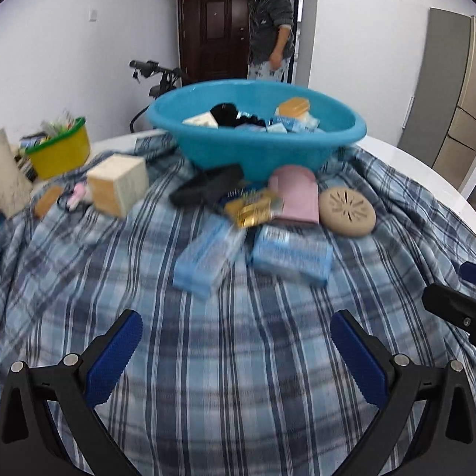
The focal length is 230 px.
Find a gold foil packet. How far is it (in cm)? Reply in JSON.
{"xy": [254, 210], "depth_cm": 22.0}
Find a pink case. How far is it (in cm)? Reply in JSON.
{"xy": [298, 196], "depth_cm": 24.7}
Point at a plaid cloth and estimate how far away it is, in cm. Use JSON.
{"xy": [237, 365], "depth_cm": 15.6}
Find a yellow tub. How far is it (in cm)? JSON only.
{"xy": [60, 151], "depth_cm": 30.8}
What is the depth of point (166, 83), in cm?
79.4
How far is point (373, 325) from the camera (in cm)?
18.0
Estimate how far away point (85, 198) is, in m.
0.26
